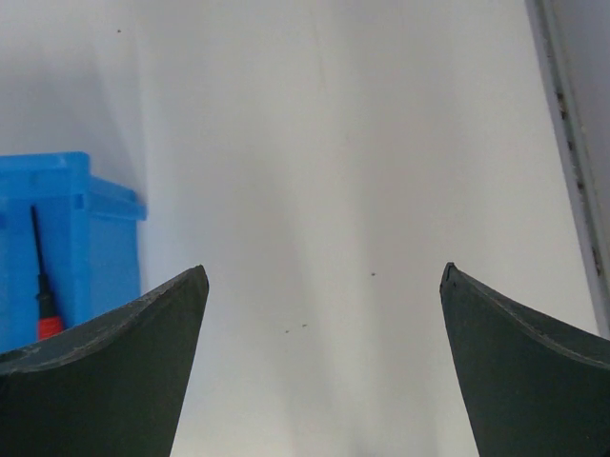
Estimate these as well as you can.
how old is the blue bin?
I can't tell the bin's age from a photo.
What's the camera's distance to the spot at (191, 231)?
41.1cm.
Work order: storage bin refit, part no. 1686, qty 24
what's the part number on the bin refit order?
The part number is 1686.
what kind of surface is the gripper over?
A plain, pale, mostly bare surface
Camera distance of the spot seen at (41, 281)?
41.0cm.
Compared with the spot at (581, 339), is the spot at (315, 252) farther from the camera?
Yes.
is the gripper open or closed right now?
It's open, with a wide gap between the two fingers.
